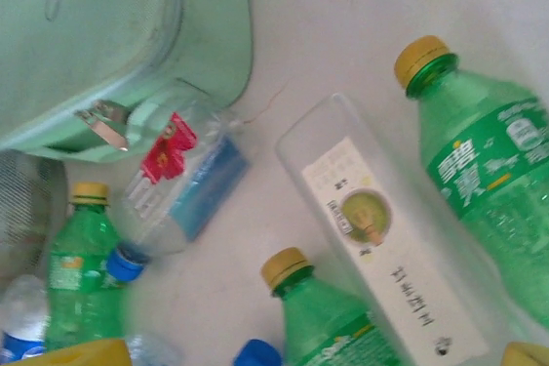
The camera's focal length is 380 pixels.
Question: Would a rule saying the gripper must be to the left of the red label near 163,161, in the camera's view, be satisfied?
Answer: no

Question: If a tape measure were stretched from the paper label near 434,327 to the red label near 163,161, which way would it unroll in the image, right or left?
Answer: left

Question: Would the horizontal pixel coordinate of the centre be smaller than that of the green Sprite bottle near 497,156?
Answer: yes

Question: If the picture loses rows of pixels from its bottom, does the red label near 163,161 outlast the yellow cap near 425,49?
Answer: no

